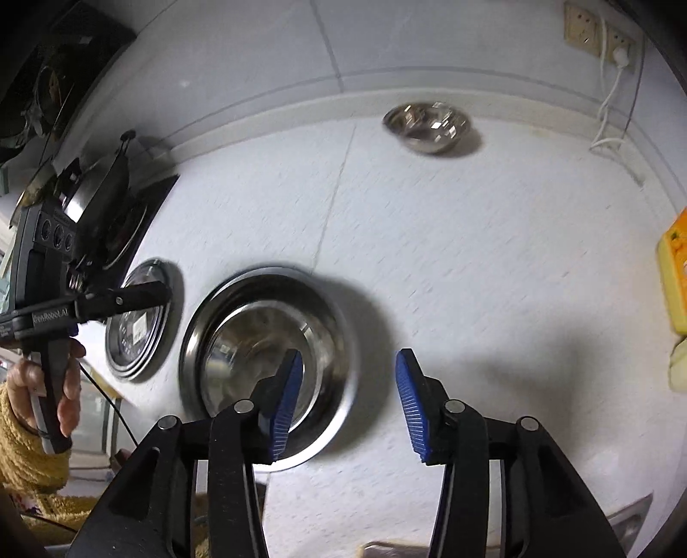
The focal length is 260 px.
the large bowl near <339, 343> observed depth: 0.193 metres
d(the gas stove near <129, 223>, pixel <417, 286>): 0.627 metres
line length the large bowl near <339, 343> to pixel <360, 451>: 0.091 metres
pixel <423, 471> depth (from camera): 0.163 metres
